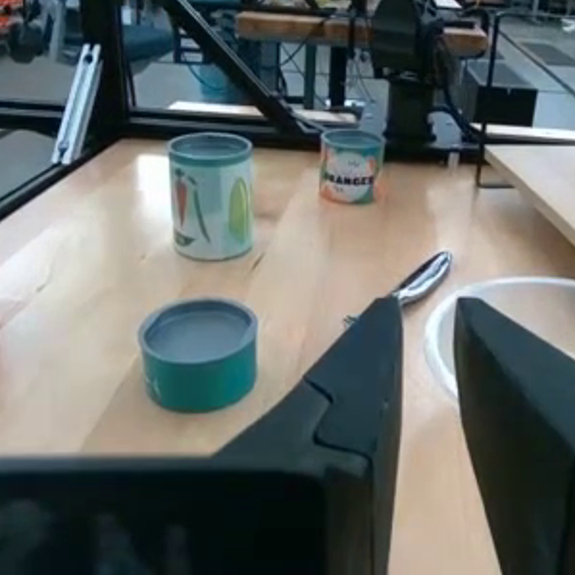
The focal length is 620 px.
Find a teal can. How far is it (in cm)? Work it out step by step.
Position in the image: (212, 154)
Edge pixels: (209, 133), (213, 258)
Size in pixels = sqrt((213 - 209)^2 + (258 - 133)^2) = 125 px
Physical size ≈ 10.5 cm
Distance = focal length * physical size / size in pixels = 620 * 10.5 / 125 = 52.1 cm
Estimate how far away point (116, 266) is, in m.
0.472
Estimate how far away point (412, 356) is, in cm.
39.0
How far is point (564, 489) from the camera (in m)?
0.062
